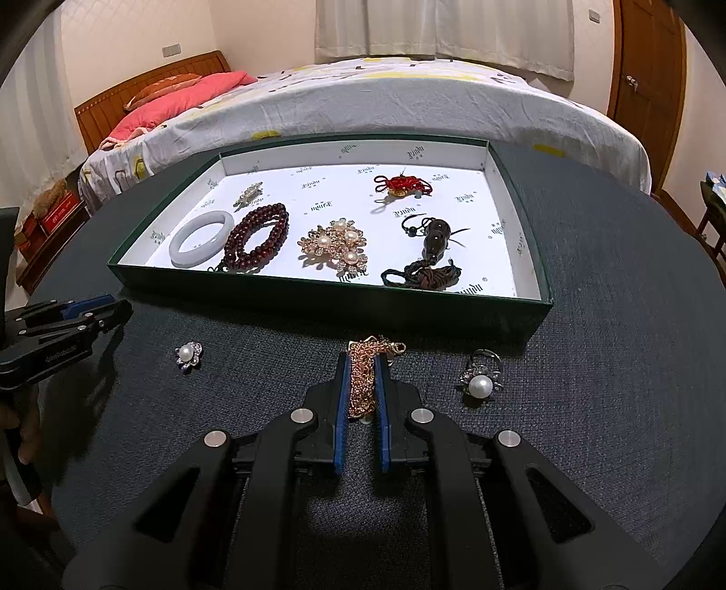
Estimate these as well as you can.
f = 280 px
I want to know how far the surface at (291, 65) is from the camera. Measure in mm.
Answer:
The surface at (291, 65) is at a depth of 1473 mm.
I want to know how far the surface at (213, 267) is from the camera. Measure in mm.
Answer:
The surface at (213, 267) is at a depth of 198 mm.
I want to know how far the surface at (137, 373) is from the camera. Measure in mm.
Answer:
The surface at (137, 373) is at a depth of 140 mm.
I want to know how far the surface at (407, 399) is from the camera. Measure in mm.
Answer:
The surface at (407, 399) is at a depth of 88 mm.
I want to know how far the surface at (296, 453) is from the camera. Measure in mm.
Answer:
The surface at (296, 453) is at a depth of 64 mm.
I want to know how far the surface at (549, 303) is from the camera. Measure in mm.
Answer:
The surface at (549, 303) is at a depth of 106 mm.
